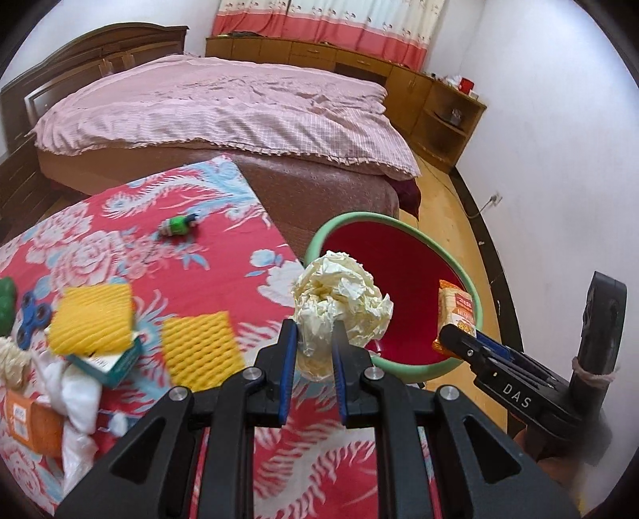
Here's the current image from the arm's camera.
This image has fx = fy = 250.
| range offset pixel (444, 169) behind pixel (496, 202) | 2.4 feet |
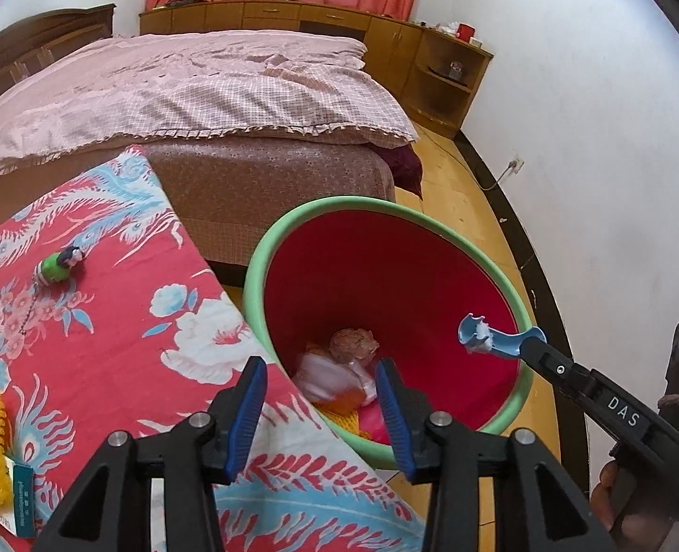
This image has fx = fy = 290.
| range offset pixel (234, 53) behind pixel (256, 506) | 2.3 feet |
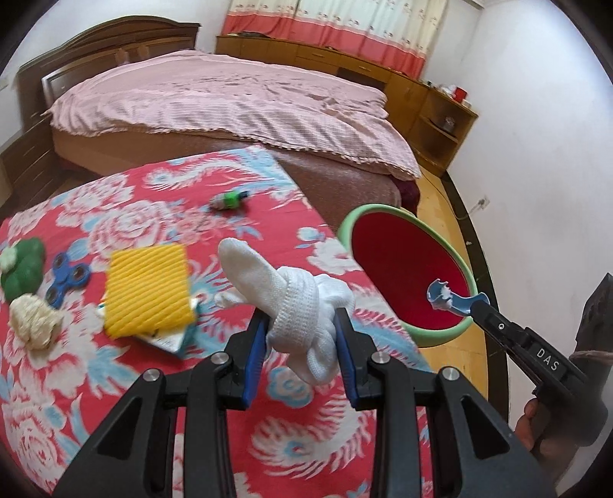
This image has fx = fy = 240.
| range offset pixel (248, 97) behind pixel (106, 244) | 1.7 feet |
